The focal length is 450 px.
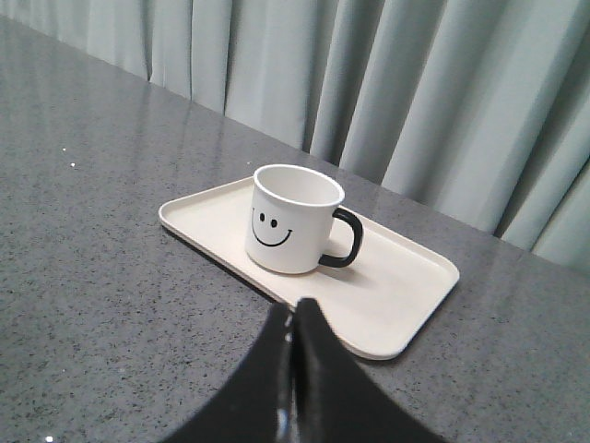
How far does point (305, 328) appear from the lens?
9.6 centimetres

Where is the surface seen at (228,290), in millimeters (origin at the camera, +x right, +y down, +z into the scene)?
(-60, 75, 428)

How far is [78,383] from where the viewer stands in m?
0.310

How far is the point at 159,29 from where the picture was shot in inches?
36.34

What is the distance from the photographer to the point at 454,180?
0.690 metres

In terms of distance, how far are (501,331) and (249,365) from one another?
44.6 cm

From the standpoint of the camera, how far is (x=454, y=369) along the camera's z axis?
0.397 m

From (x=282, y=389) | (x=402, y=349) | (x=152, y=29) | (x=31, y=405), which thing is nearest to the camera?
(x=282, y=389)

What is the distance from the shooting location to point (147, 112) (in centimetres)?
82.4

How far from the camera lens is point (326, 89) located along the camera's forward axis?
75.3cm

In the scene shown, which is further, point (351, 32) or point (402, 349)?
point (351, 32)

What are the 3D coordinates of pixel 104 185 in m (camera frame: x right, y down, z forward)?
(-0.228, -0.030, 0.555)

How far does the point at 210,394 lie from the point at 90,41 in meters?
0.996

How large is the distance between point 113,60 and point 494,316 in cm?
94.9

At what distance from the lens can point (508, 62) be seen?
23.48 inches

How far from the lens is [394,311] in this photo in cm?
44.6

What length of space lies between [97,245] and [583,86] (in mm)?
595

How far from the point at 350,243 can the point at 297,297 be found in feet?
0.458

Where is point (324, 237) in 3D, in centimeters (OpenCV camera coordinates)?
(3.3, 2.7, 45.6)

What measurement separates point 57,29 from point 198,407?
3.617ft

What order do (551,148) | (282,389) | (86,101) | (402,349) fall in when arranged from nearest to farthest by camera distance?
(282,389)
(402,349)
(551,148)
(86,101)

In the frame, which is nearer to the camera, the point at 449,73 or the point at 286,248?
the point at 286,248

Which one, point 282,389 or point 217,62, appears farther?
point 217,62
